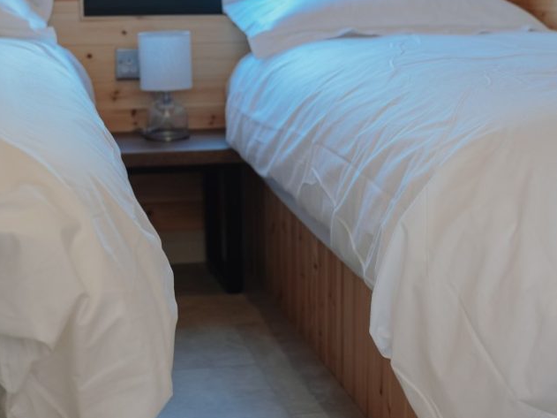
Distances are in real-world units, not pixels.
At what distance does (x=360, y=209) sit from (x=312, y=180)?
0.37 metres

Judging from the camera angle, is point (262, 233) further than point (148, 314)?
Yes

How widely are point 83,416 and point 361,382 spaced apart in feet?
3.66

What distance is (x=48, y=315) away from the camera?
4.32ft

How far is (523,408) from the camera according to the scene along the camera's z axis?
149cm

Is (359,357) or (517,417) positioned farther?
(359,357)

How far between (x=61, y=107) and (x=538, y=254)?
0.83 meters

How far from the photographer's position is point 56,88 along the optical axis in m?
2.15

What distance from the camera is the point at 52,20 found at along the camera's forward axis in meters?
3.47

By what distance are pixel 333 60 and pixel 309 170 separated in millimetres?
453

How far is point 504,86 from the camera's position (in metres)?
1.96

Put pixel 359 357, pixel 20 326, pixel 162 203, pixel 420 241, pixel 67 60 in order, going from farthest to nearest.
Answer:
pixel 162 203
pixel 67 60
pixel 359 357
pixel 420 241
pixel 20 326

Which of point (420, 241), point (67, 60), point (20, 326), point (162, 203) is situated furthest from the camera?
point (162, 203)

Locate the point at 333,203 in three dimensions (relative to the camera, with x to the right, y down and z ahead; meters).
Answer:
(0.10, -0.01, 2.13)

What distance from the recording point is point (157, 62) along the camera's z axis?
335cm

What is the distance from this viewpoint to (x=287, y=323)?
3.05 metres

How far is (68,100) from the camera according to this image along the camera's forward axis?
205cm

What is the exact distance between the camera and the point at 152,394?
4.53ft

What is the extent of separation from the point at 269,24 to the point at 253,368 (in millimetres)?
1016

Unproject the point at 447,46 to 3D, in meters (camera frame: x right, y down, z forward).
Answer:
(0.40, -0.38, 2.70)

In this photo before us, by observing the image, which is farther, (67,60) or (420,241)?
(67,60)

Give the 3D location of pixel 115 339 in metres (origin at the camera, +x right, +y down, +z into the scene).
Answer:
(-0.19, 0.15, 1.35)

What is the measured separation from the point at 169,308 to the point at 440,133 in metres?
0.54
